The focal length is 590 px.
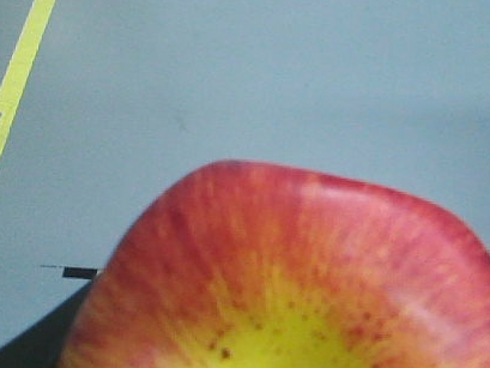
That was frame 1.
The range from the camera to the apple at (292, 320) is 0.08 m.
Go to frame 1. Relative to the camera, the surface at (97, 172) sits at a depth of 1.29 m.
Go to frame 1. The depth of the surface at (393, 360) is 0.08 m.
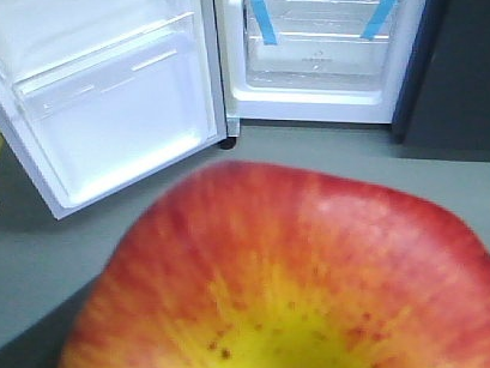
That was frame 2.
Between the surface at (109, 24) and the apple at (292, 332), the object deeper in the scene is the surface at (109, 24).
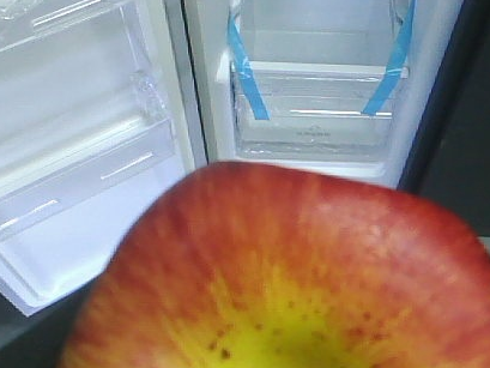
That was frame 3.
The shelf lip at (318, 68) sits 0.96 m from the camera.
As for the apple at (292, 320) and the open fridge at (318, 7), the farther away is the open fridge.
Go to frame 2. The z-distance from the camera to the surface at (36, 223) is 1.24 m.
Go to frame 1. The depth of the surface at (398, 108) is 1.35 m.
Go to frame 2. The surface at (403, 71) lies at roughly 1.17 m from the camera.
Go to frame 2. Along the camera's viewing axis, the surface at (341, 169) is 1.29 m out.
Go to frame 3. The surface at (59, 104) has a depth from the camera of 0.74 m.
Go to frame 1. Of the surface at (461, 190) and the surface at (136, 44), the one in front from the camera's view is the surface at (461, 190).
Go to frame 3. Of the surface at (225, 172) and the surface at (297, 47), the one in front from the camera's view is the surface at (225, 172).
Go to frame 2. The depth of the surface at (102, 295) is 0.09 m.
